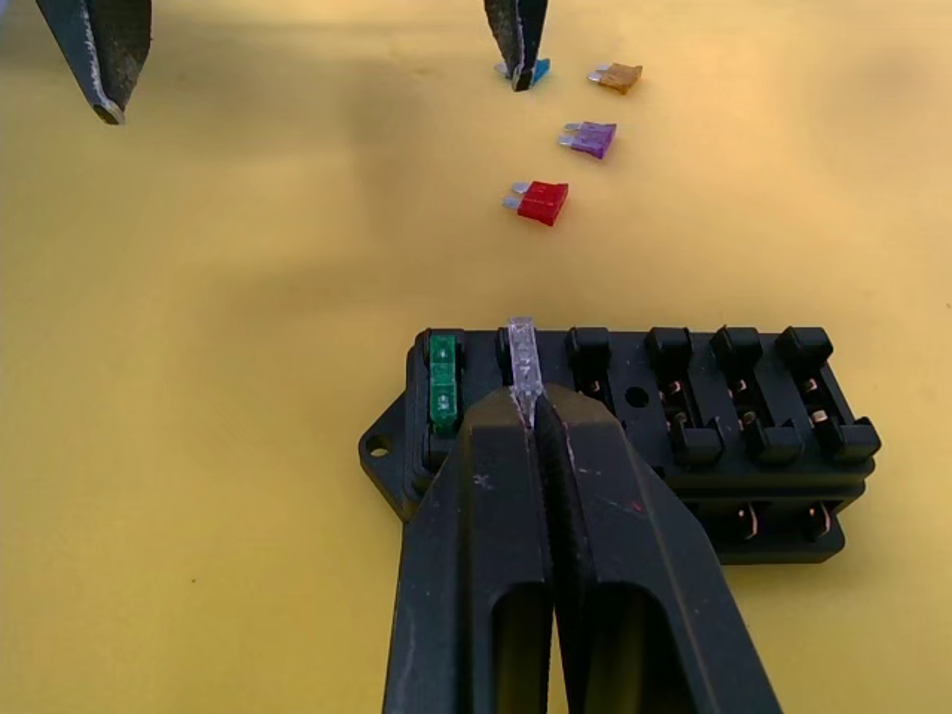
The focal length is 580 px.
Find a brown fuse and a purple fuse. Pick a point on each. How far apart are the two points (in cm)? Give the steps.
Brown fuse: at (618, 75), depth ~ 25.0 cm
Purple fuse: at (589, 140), depth ~ 22.2 cm
Difference in the image plane ~ 4.3 cm
Depth difference = 25.0 - 22.2 = 2.8 cm
Straight-line distance = sqrt(difference in the image plane**2 + depth difference**2) = sqrt(4.3**2 + 2.8**2) = 5.1 cm
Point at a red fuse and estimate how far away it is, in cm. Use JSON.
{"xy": [540, 201], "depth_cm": 19.7}
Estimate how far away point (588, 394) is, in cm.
12.9
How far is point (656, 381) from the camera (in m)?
0.132
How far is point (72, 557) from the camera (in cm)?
12.4
